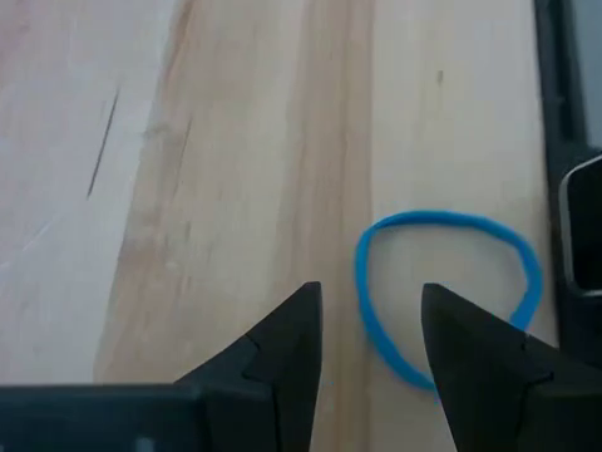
Between the spot at (241, 244) and the spot at (403, 45), the one lying at greater depth is the spot at (403, 45).
The z-distance from the camera to the spot at (201, 330) is 11.7 cm.
The spot at (241, 244) and the spot at (480, 240) sit about 7.9 cm from each other.
